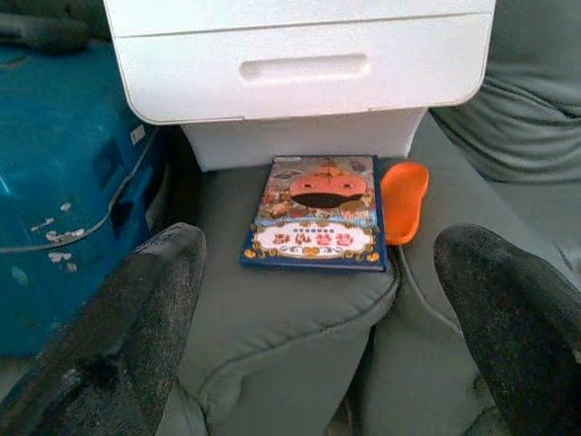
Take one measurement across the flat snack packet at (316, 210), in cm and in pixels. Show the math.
Actual size ≈ 13.4 cm
Edges: (257, 207), (381, 214)
Size in pixels = √((381 − 257)² + (214 − 207)²) = 124 px
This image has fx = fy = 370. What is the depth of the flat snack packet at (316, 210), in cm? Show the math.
Distance = focal length × actual size / size in pixels = 370 × 13.4 / 124 = 40.0 cm
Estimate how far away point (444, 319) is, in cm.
35.2
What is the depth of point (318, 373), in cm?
43.7
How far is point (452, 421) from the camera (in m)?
0.57
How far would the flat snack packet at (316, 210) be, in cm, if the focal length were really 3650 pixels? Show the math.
Distance = focal length × actual size / size in pixels = 3650 × 13.4 / 124 = 394.4 cm
